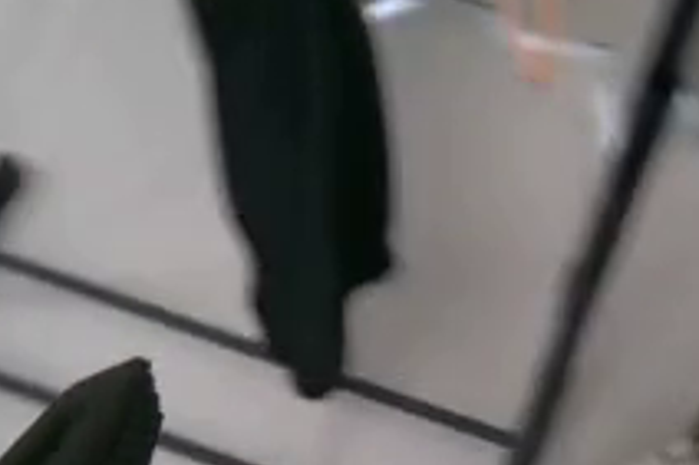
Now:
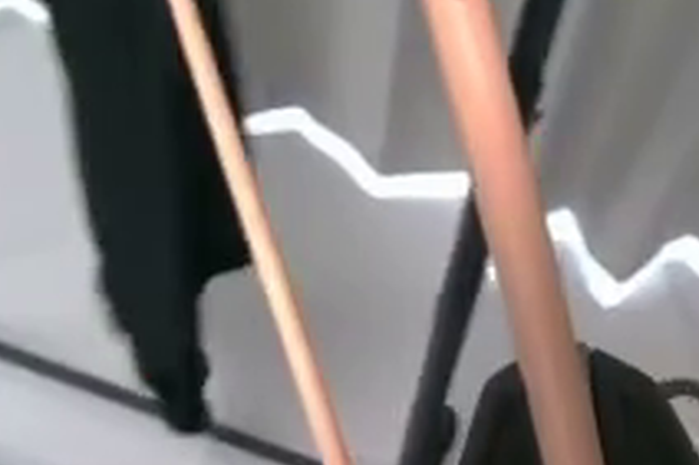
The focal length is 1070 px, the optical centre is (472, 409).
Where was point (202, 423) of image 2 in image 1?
[332, 384]
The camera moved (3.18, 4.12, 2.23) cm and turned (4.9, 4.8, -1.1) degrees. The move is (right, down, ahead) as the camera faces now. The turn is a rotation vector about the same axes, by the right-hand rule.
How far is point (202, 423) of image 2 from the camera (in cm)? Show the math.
In image 1: (332, 384)
Lens distortion: small
Without the rotation = (332, 384) rotated by (-4.9, -4.8, 1.1) degrees = (239, 472)
Shift in y = 472 - 423 = 49 px
Pixels from centre = 472 - 409 = 63 px
Depth = (focal length × move down - pixels from centre × move ahead) / shift = (1070 × 4.12 - 63 × 2.23) / 49 = (4408.4 - 140.49) / 49 = 4267.91 / 49 = 87.1 cm
